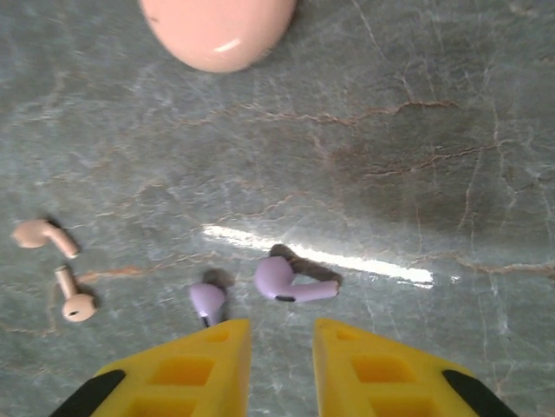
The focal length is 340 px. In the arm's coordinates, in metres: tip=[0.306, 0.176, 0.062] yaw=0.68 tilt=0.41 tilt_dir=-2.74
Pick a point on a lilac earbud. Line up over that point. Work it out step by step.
Lilac earbud: at (274, 275)
Going straight down, the gripper lands at: (325, 260)
Offset right in the picture ≈ -0.018 m
Offset up in the picture ≈ -0.006 m
Picture right, in the arm's axes = (cos(yaw), sin(yaw)) = (cos(0.68), sin(0.68)) = (0.778, 0.629)
Picture up, in the arm's axes = (-sin(yaw), cos(yaw)) = (-0.629, 0.778)
Move = offset right × picture right + offset up × picture up = -0.018 × (0.778, 0.629) + (-0.006) × (-0.629, 0.778) = (-0.010, -0.016) m
New position = tip + move = (0.306, 0.176) + (-0.010, -0.016) = (0.296, 0.160) m
Distance to move = √((-0.010)² + (-0.016)²) = 0.019 m
Lined up to begin with (within 0.02 m)? 0.019 < 0.02, so yes
